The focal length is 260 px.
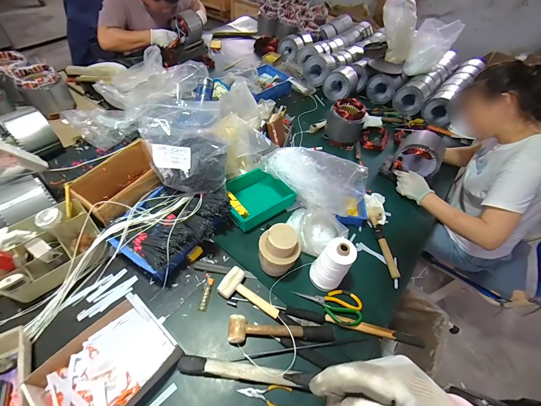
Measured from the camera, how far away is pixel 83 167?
3.149ft

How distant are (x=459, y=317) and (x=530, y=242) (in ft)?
1.918

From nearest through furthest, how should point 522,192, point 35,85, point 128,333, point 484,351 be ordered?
point 128,333 → point 522,192 → point 35,85 → point 484,351

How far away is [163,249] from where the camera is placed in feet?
2.217

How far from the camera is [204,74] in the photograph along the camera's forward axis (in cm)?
120.0

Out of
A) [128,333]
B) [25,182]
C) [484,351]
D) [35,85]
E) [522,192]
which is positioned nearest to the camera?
[128,333]

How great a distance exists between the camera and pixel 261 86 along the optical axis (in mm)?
1392

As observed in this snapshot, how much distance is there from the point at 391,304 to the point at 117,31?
6.070ft

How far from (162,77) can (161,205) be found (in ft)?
2.200

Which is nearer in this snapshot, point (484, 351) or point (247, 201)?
point (247, 201)

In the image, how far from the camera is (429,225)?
1.029 meters

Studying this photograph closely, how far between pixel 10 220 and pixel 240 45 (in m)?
1.711

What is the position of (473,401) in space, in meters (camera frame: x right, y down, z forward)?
(0.194, 0.190, 0.251)

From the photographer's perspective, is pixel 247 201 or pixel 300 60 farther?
pixel 300 60

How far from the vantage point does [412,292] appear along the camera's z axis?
1136mm

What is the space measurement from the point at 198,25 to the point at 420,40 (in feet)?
4.815

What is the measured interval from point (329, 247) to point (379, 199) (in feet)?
1.435

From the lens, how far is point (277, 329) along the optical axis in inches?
25.83

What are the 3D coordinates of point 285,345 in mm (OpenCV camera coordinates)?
(36, 353, 649)

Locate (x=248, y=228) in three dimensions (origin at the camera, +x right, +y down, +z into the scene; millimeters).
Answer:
(-72, 82, 846)

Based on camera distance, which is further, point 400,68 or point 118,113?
point 400,68

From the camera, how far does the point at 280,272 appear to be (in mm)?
744

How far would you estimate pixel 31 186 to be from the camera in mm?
711
